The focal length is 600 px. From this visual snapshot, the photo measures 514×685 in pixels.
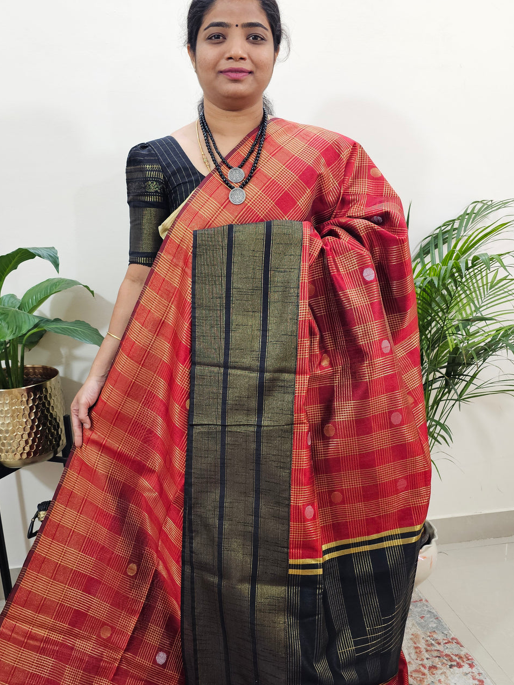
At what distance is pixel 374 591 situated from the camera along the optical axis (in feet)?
3.34

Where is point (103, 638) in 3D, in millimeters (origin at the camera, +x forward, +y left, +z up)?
(1008, 265, -512)

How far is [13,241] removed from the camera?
146 cm

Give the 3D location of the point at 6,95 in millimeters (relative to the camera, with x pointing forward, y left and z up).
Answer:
(1393, 574, 565)

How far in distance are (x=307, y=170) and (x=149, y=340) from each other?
0.41 metres

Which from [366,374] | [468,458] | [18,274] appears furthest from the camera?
[468,458]

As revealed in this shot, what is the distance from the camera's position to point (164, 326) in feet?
3.43

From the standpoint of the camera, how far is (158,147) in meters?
1.14

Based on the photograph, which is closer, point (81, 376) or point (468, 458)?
point (81, 376)

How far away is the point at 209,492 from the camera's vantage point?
98 cm

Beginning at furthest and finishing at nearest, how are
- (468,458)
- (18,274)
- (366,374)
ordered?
1. (468,458)
2. (18,274)
3. (366,374)

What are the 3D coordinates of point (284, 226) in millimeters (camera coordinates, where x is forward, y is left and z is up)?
(1022, -45, 193)

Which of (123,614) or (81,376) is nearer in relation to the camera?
(123,614)

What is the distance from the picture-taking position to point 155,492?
3.45 feet

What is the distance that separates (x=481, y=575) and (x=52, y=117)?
5.52 feet

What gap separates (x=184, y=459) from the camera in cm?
100

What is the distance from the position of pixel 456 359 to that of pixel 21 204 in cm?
112

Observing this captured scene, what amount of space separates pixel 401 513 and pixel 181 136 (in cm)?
80

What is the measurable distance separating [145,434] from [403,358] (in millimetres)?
490

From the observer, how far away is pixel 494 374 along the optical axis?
71.1 inches

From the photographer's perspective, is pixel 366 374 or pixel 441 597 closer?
pixel 366 374

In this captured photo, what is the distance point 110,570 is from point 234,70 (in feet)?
2.93

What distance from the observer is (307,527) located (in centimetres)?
95
